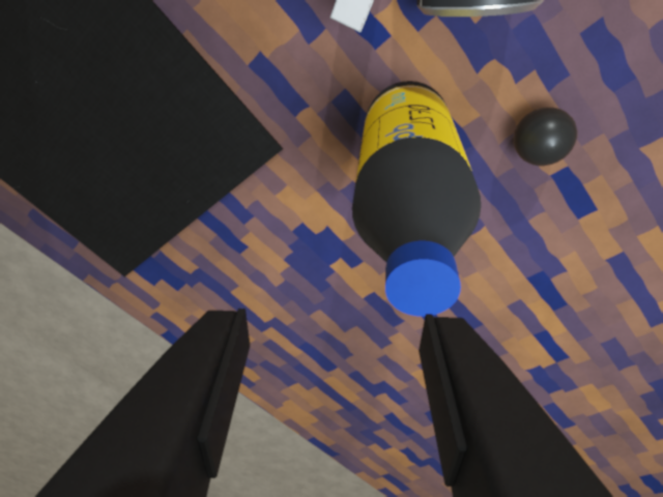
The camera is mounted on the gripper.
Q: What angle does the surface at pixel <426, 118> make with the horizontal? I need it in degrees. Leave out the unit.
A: 90
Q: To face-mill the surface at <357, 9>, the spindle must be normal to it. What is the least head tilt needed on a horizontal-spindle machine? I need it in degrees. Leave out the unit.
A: 90
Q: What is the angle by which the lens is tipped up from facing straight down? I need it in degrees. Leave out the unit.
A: 35
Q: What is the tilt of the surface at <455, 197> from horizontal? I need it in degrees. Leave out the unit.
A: 64
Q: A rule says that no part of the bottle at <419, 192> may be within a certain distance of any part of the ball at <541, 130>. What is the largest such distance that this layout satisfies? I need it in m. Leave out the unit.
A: 0.047
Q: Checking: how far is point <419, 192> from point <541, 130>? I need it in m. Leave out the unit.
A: 0.161
